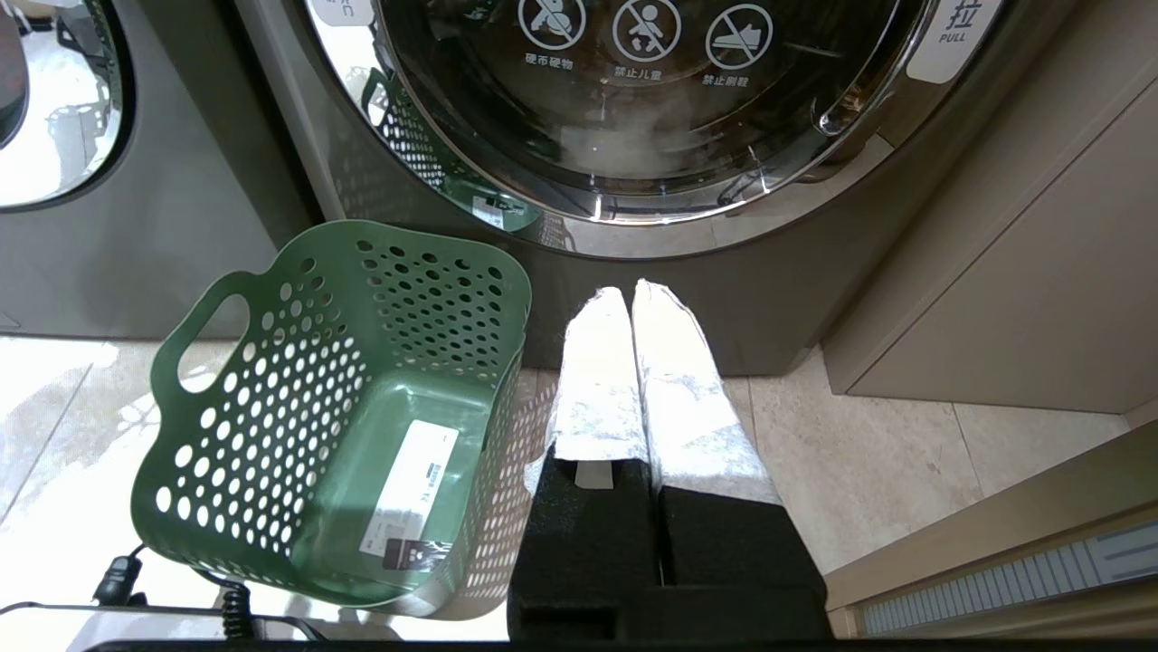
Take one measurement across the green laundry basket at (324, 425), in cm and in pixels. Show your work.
Physical span ≈ 42.9 cm
Opposite edges: (293, 590), (364, 222)
Span in the image = sqrt((364 - 293)^2 + (590 - 222)^2) = 375 px
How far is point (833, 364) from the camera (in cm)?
88.0
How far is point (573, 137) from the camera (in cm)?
53.7
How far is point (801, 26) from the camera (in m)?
0.447
